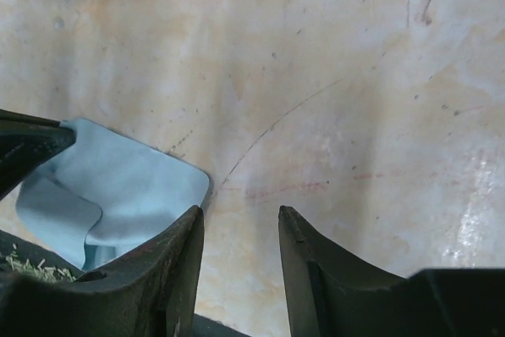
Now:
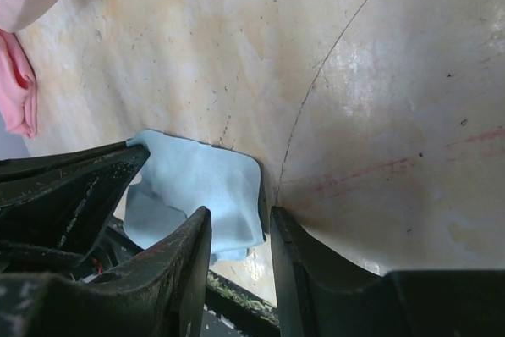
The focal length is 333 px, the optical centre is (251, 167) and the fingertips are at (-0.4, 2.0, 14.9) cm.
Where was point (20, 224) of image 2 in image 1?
out of view
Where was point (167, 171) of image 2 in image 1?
[91, 163]
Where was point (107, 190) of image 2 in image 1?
[20, 161]
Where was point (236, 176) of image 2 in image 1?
[180, 182]
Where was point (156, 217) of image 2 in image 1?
[63, 204]
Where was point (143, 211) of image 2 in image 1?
[47, 195]
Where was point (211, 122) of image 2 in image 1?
[169, 131]
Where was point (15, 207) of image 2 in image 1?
out of view
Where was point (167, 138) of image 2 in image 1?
[111, 134]
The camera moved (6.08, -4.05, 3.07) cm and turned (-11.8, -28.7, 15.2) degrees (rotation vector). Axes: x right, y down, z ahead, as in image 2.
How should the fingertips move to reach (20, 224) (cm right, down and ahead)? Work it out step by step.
Match in image 1: out of view, so can't triangulate
Depth ~ 18.1 cm
Right of the camera ~ -12.7 cm
Down from the camera ~ 3.2 cm
Offset = (right, down, depth) - fingertips = (-12.7, 3.2, 18.1) - (-0.4, 2.0, 14.9) = (-12.3, 1.2, 3.2) cm
Would the fingertips close on that exact spot? no
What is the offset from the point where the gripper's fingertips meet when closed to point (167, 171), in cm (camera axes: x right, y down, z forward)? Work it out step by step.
Match in image 1: (91, 163)
Lens distortion: small
Without the rotation = (91, 163) rotated by (11.8, 28.7, -15.2) degrees = (262, 114)
Parallax in x = 262 - 167 = 95 px
Pixels from centre = 262 - 251 = 11 px
Depth = (focal length * move right - pixels from centre * move ahead) / parallax = (333 * 6.08 - 11 * 3.07) / 95 = (2024.64 - 33.77) / 95 = 1990.87 / 95 = 21.0 cm
Right of the camera = (x - centre x) * depth / focal length = (167 - 251) * 21.0 / 333 = -5.3 cm
Down from the camera = (y - centre y) * depth / focal length = (171 - 167) * 21.0 / 333 = 0.3 cm
Offset = (right, down, depth) - fingertips = (-5.3, 0.3, 21.0) - (-0.4, 2.0, 14.9) = (-4.9, -1.7, 6.1) cm
Would the fingertips close on that exact spot? no
